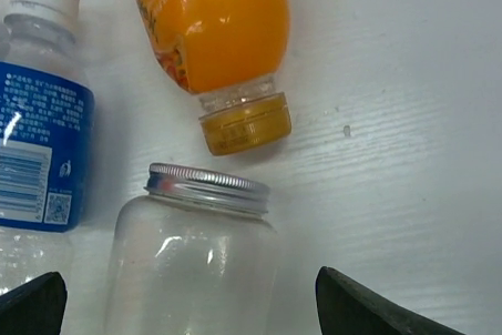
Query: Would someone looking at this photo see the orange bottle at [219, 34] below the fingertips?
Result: no
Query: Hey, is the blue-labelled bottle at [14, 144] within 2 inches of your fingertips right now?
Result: no
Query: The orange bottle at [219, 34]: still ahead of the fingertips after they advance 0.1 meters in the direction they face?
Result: no
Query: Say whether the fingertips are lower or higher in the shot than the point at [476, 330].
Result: higher
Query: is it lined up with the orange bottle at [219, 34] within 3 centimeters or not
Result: no
